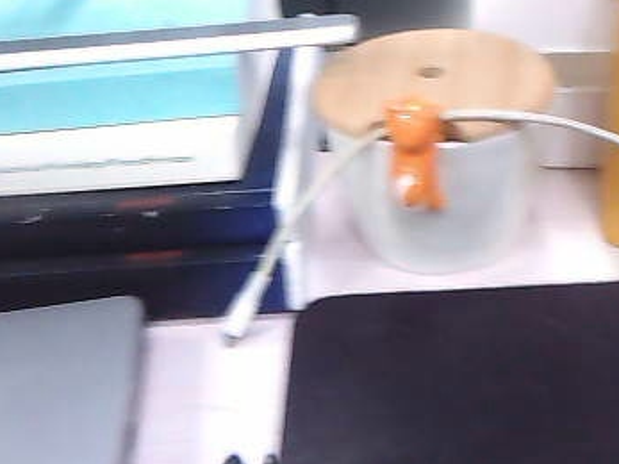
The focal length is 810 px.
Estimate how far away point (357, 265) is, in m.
0.37
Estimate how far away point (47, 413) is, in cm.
28.8
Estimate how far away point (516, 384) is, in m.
0.30
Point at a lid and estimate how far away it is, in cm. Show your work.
Position in the image: (461, 68)
Opposite edges: (314, 92), (544, 60)
Apparent size = √((544 − 314)² + (92 − 60)²) = 232 px
Actual size ≈ 10.0 cm
Distance = focal length × actual size ÷ apparent size = 810 × 10.0 ÷ 232 = 34.9 cm
